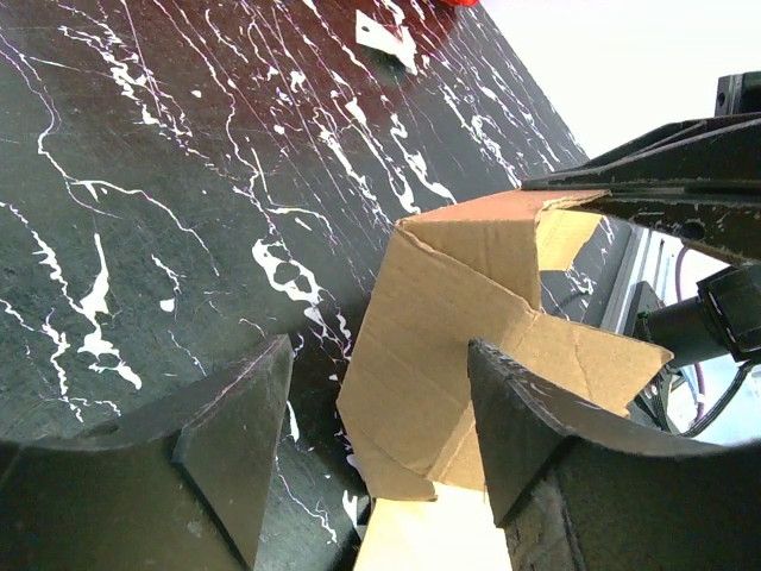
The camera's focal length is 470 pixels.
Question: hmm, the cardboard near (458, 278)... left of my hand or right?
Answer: right

